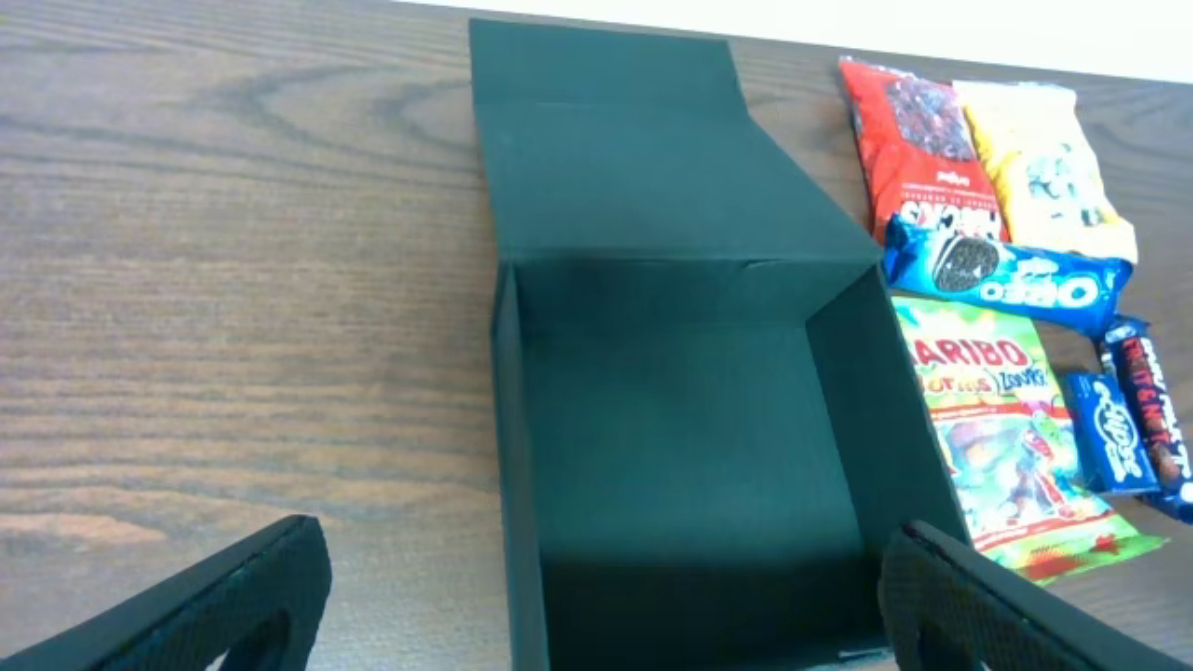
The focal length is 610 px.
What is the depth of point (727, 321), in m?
0.362
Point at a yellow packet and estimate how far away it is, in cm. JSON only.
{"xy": [1037, 157], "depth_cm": 46.4}
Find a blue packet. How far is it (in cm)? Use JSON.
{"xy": [1046, 286], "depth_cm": 39.6}
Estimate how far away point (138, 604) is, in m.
0.065
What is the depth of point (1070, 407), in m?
0.387
